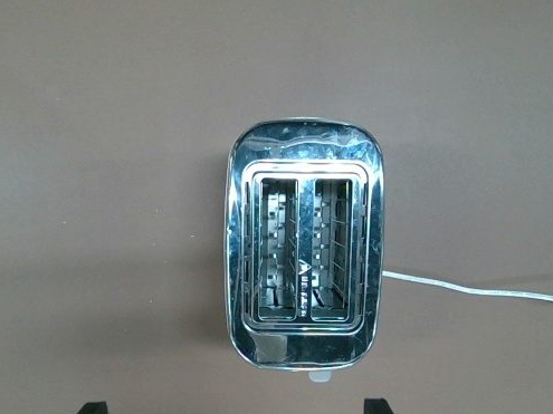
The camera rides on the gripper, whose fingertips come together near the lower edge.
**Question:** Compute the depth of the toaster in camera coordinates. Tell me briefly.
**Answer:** 41.7 cm.

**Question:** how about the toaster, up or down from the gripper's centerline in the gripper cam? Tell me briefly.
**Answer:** In the picture, up.

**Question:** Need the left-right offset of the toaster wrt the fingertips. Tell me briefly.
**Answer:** Around 5.2 cm to the right.

